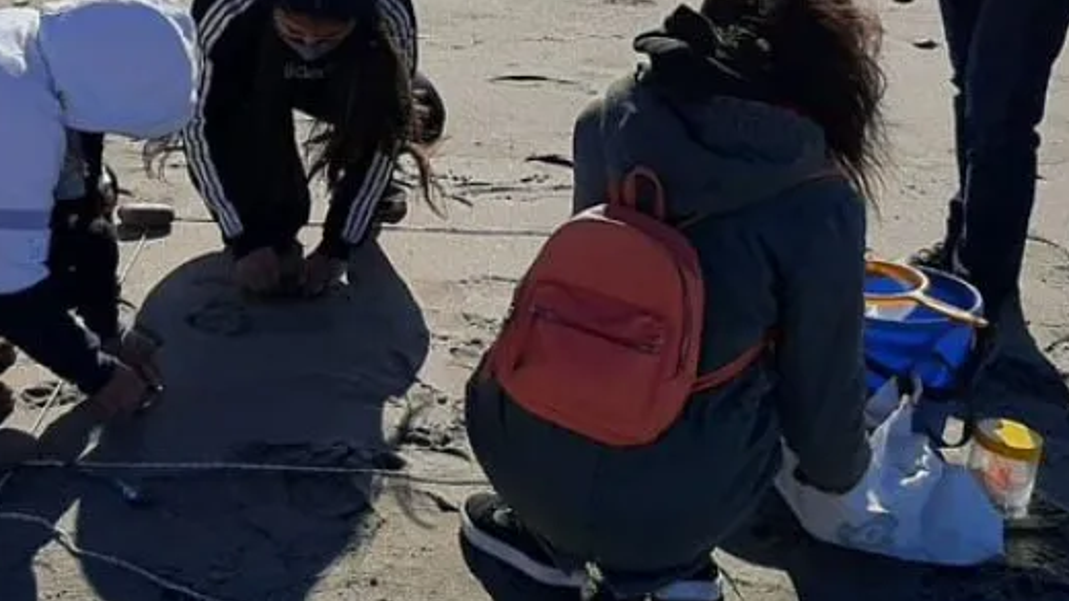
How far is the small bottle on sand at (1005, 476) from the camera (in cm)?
320.1
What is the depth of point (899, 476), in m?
3.084
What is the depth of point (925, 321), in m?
3.447
